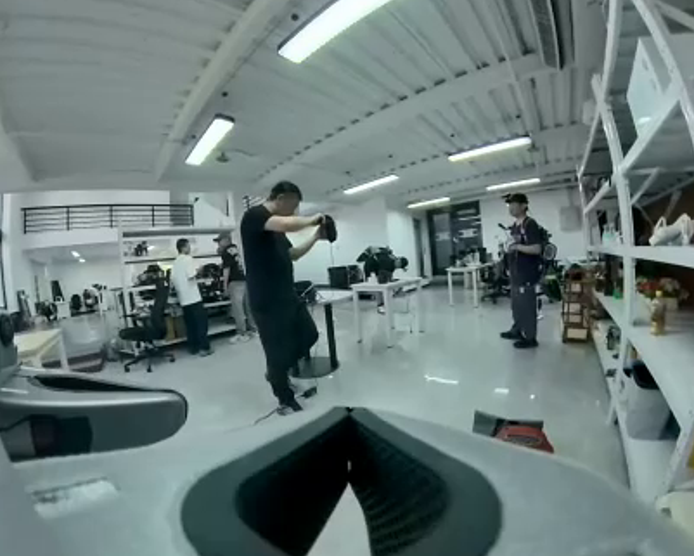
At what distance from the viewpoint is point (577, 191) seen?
4207 millimetres

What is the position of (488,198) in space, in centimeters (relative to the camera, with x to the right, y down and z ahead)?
(282.4, -159.6, 471.6)

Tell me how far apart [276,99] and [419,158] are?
2948 mm

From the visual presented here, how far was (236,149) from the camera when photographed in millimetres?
3397

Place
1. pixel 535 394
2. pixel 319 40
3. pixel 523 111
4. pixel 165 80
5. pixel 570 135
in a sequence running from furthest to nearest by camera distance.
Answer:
pixel 570 135 > pixel 523 111 > pixel 165 80 > pixel 535 394 > pixel 319 40

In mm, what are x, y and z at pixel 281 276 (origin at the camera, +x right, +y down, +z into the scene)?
(-404, -10, 1582)

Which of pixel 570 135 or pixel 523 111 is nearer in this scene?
pixel 523 111

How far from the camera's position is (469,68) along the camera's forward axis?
2059 mm

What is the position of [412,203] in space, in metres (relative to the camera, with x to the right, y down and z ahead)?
(1.336, -1.518, 5.124)

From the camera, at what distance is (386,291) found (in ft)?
9.650

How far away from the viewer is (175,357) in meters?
3.121

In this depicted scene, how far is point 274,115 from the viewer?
271.5 cm

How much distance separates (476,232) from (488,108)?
2528 millimetres

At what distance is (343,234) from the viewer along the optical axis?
5.302m

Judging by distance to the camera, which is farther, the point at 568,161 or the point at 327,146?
the point at 568,161

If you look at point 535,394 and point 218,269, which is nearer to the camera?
point 535,394

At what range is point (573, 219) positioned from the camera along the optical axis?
4.348m

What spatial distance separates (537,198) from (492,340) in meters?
3.876

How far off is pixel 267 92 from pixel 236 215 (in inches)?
101.94

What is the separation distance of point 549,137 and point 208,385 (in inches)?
223.22

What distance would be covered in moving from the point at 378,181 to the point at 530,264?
2963 mm

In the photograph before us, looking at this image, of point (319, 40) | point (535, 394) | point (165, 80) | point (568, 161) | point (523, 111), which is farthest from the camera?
point (568, 161)

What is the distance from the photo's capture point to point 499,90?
2411 mm
